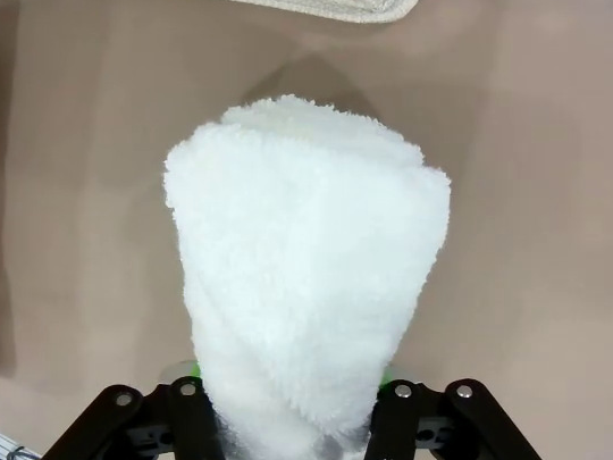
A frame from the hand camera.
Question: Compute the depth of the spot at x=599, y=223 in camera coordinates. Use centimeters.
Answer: 15.6 cm

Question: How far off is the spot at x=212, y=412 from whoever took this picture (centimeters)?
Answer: 9.2 cm

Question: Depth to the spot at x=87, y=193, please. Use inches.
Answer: 6.6 in

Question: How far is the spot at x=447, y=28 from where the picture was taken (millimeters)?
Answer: 135 mm

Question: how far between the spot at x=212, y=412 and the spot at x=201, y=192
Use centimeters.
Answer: 5.3 cm

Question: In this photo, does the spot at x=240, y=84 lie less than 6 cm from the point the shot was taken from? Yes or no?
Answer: No

